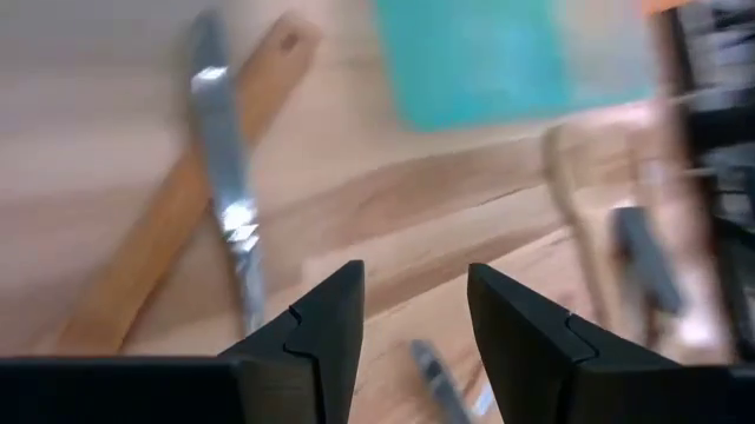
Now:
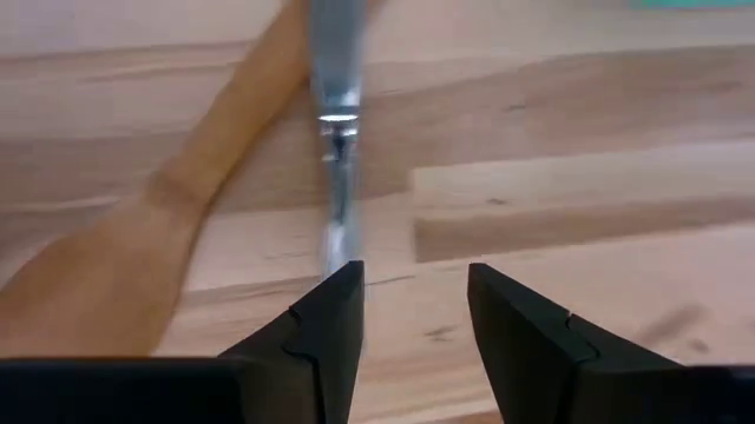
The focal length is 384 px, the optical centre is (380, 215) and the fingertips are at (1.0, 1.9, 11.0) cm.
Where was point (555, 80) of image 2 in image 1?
[388, 180]
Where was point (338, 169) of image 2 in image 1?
[249, 270]
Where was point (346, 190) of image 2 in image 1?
[256, 287]
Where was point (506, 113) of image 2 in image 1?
[361, 208]
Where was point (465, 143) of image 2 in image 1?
[336, 234]
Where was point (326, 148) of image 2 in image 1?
[235, 257]
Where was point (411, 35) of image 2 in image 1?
[283, 165]
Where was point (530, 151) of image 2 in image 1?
[382, 230]
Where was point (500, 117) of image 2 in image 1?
[357, 211]
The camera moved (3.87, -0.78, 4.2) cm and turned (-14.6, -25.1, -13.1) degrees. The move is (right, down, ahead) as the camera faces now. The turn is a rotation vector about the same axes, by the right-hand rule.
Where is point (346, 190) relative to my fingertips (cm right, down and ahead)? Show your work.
Match in image 1: (256, 287)
Lens distortion: small
Corrected for the turn = (256, 287) rotated by (14.6, 25.1, 13.1) degrees = (427, 177)
Shift in x = 427 - 346 = 81 px
Pixels from centre = 427 - 380 = 47 px
Depth = (focal length * move right - pixels from centre * move ahead) / shift = (384 * 3.87 - 47 * 4.2) / 81 = (1486.08 - 197.4) / 81 = 1288.68 / 81 = 15.9 cm
Right of the camera = (x - centre x) * depth / focal length = (346 - 380) * 15.9 / 384 = -1.4 cm
Down from the camera = (y - centre y) * depth / focal length = (190 - 215) * 15.9 / 384 = -1.0 cm
Offset = (right, down, depth) - fingertips = (-1.4, -1.0, 15.9) - (1.0, 1.9, 11.0) = (-2.4, -2.9, 4.9) cm
Would closing now pinch that exact spot? no
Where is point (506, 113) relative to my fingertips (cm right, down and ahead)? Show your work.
Match in image 1: (361, 208)
Lens distortion: small
Corrected for the turn = (361, 208) rotated by (14.6, 25.1, 13.1) degrees = (554, 118)
Shift in x = 554 - 506 = 48 px
Pixels from centre = 554 - 380 = 174 px
Depth = (focal length * move right - pixels from centre * move ahead) / shift = (384 * 3.87 - 174 * 4.2) / 48 = (1486.08 - 730.8) / 48 = 755.28 / 48 = 15.7 cm
Right of the camera = (x - centre x) * depth / focal length = (506 - 380) * 15.7 / 384 = 5.2 cm
Down from the camera = (y - centre y) * depth / focal length = (113 - 215) * 15.7 / 384 = -4.2 cm
Offset = (right, down, depth) - fingertips = (5.2, -4.2, 15.7) - (1.0, 1.9, 11.0) = (4.2, -6.1, 4.7) cm
Would closing now pinch that exact spot? no
